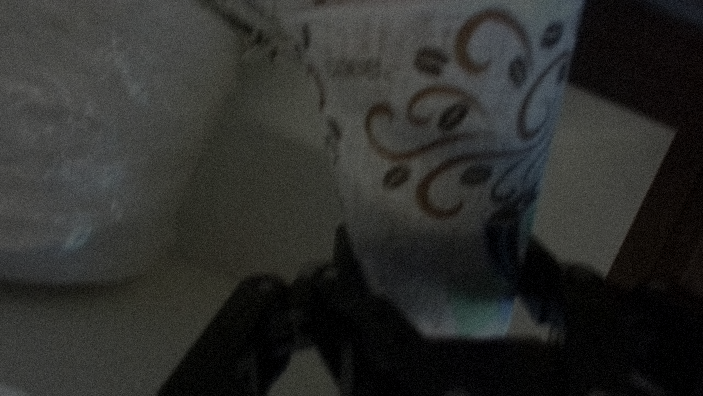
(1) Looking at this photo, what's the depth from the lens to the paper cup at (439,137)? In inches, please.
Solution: 3.9 inches
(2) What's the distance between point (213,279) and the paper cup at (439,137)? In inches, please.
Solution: 18.4 inches
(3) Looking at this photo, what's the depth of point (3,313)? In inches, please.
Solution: 12.6 inches
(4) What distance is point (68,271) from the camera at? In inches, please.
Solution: 13.6 inches
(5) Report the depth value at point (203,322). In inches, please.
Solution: 16.2 inches
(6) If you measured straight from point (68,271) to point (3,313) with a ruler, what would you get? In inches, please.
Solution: 2.0 inches
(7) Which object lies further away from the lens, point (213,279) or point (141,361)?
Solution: point (213,279)
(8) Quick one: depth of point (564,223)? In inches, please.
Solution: 19.6 inches
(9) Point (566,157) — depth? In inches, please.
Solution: 19.1 inches
